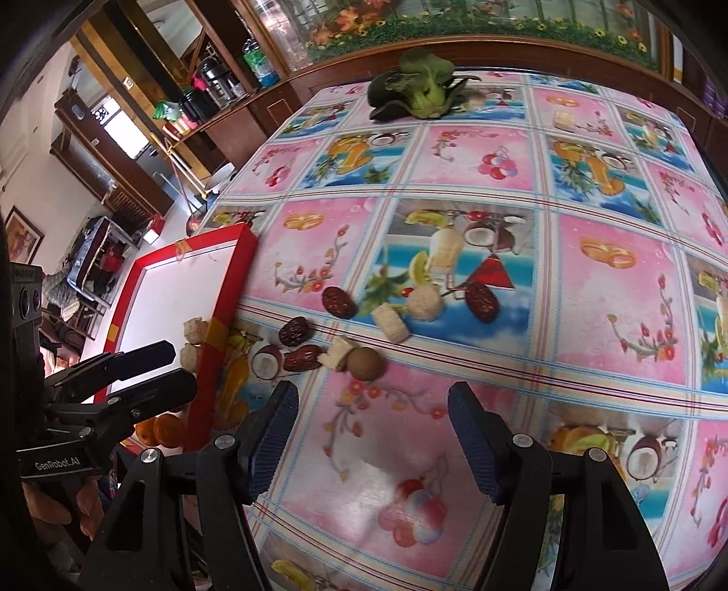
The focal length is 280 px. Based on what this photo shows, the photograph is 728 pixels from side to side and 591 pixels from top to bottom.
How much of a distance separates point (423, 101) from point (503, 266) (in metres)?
0.252

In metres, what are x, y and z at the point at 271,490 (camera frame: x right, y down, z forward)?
(-0.073, 0.128, 0.164)

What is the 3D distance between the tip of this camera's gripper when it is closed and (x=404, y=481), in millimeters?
68

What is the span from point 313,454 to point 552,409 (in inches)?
6.11

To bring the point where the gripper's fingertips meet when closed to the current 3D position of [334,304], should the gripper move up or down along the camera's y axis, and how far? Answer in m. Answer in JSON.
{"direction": "up", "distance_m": 0.043}

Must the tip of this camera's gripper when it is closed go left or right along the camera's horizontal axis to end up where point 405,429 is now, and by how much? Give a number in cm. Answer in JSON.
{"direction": "right", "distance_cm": 1.9}

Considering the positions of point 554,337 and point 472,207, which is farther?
point 472,207

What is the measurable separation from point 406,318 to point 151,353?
0.629ft

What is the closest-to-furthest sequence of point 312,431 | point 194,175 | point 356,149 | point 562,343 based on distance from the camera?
point 562,343
point 312,431
point 356,149
point 194,175

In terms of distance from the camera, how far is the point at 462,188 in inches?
9.08

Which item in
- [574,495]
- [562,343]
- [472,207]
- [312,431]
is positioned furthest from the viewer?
[472,207]

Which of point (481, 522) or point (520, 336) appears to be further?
point (520, 336)

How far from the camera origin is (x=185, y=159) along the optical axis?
1503 mm

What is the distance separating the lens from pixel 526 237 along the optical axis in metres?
0.188

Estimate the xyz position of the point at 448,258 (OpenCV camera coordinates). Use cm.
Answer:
(5.8, -4.1, 20.3)

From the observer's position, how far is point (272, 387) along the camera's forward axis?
20.2 cm

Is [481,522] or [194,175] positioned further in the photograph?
[194,175]

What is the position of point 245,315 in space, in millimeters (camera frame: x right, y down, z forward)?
(-120, 3, 247)

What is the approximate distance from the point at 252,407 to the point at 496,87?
0.530 metres

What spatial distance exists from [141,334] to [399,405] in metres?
0.353

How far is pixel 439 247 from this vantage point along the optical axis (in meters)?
0.211

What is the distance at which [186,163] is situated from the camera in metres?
1.537

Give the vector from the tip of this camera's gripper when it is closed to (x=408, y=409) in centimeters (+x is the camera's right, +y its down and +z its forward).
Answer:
(2.2, 2.3, 3.5)

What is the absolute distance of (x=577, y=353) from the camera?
0.466 ft

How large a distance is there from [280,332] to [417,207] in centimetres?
15.7

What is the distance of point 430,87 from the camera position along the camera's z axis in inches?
10.41

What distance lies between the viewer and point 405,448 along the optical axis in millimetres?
154
